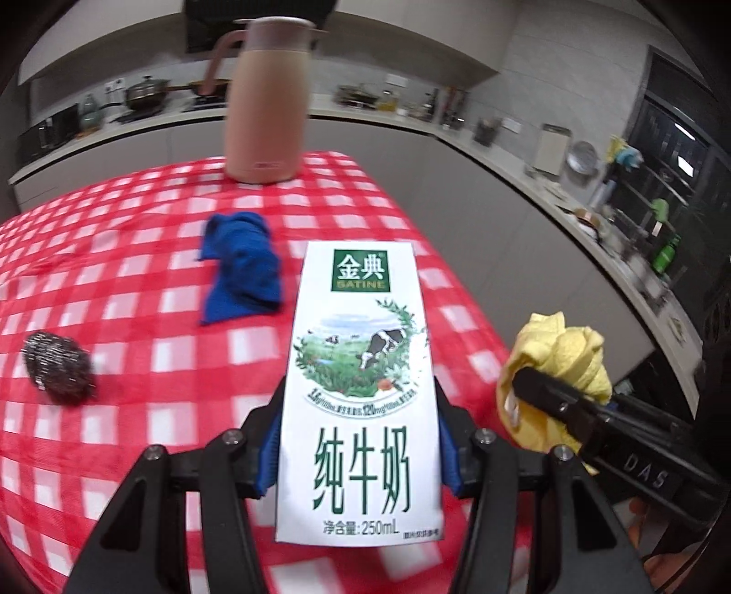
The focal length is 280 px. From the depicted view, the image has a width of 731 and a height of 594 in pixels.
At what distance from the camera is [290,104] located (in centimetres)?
29.5

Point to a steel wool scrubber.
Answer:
(57, 368)

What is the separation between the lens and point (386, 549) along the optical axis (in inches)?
4.71

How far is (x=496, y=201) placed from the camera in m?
1.27

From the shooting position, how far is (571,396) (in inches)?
3.73

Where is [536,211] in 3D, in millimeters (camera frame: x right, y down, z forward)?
(842, -469, 1056)

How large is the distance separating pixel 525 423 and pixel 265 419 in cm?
13.1

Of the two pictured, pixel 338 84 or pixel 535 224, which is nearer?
pixel 535 224

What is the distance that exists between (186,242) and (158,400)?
7.12 inches

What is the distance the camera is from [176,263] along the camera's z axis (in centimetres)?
23.4

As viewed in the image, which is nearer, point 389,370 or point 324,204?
point 389,370

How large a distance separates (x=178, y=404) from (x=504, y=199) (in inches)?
60.00

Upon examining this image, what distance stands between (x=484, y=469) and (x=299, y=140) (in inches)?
17.10

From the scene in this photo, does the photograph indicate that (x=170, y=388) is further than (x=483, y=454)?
Yes

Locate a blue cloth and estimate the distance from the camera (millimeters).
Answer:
[242, 270], 203 millimeters

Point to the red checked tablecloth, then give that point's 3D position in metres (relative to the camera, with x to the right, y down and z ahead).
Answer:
(137, 320), at (-0.185, 0.008, 0.183)

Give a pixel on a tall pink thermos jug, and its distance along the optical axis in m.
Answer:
[267, 105], 0.282 m

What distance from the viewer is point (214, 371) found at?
175mm

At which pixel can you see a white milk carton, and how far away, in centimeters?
[361,389], 9.3 centimeters

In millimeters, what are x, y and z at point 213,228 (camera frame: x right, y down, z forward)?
(-147, -84, 250)

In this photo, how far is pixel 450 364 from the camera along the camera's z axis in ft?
0.73

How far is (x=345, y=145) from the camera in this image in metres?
1.50
